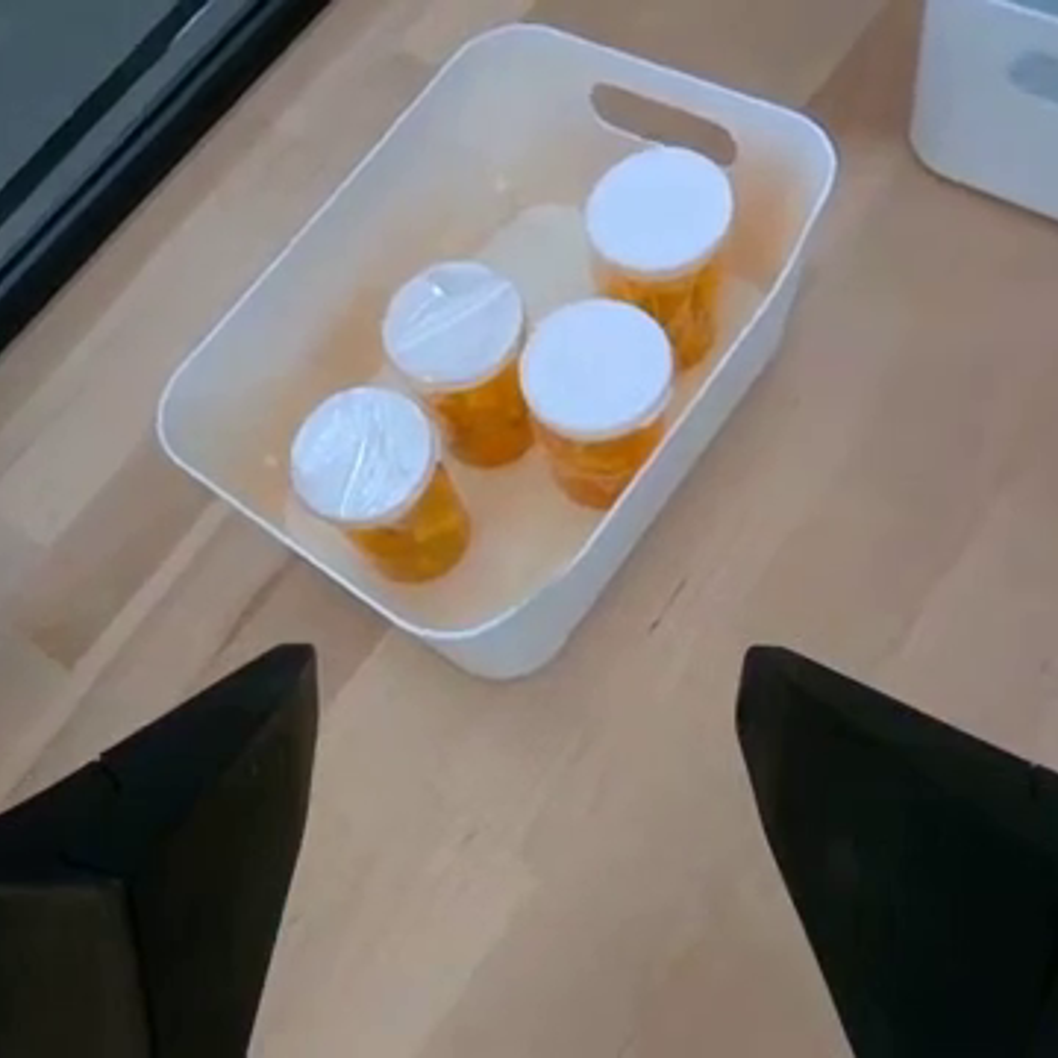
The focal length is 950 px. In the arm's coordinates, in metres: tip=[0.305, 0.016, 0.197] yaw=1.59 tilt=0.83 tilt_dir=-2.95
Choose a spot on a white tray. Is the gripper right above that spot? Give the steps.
White tray: pixel (483, 166)
Spot straight below the gripper: (595, 899)
Error right in the picture ≈ -0.021 m
Error up in the picture ≈ 0.263 m
Picture right, in the arm's axes = (cos(yaw), sin(yaw)) = (cos(1.59), sin(1.59)) = (-0.019, 1.000)
Picture up, in the arm's axes = (-sin(yaw), cos(yaw)) = (-1.000, -0.019)
Move = error right × picture right + error up × picture up = -0.021 × (-0.019, 1.000) + 0.263 × (-1.000, -0.019) = (-0.263, -0.026) m
Goal = tip + move = (0.305, 0.016) + (-0.263, -0.026) = (0.042, -0.010) m
Length of the move = √((-0.263)² + (-0.026)²) = 0.264 m
Lined up (within 0.02 m)? 0.264 ≥ 0.02, so no
